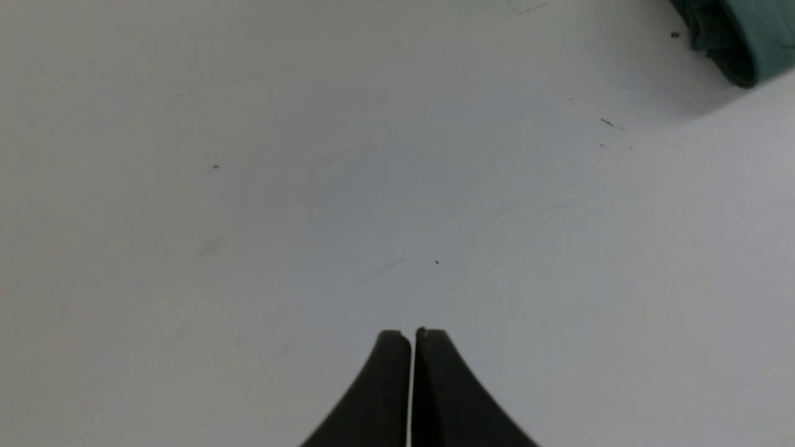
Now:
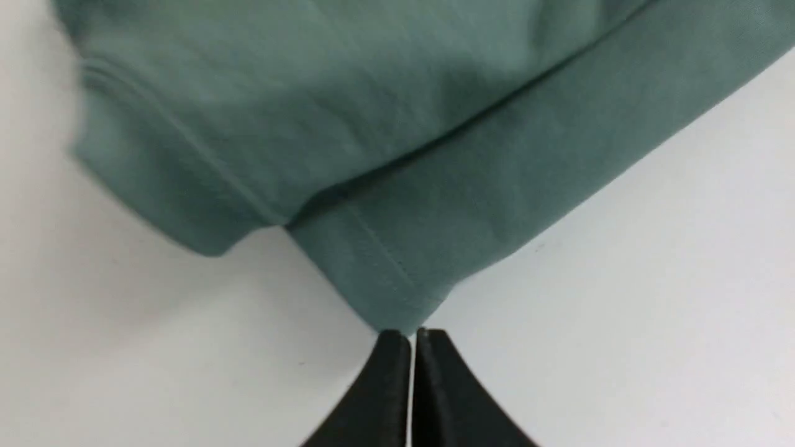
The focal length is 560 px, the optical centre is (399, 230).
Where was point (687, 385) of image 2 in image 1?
out of view
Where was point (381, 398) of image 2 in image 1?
on the gripper
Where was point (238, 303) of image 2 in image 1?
[541, 57]
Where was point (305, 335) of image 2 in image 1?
[581, 85]
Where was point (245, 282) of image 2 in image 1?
[550, 45]
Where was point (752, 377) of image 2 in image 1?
out of view
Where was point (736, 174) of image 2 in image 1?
out of view
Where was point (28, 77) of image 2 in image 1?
out of view
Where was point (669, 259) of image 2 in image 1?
out of view
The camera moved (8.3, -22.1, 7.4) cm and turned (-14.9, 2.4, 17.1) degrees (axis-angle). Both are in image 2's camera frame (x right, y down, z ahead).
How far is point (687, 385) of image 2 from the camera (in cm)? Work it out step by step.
Match in image 1: out of view, so can't triangulate
Depth by eye ≈ 19.1 cm
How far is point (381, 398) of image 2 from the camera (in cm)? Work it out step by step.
Match in image 1: it moves with the camera, so can't triangulate
Depth by eye ≈ 8.6 cm
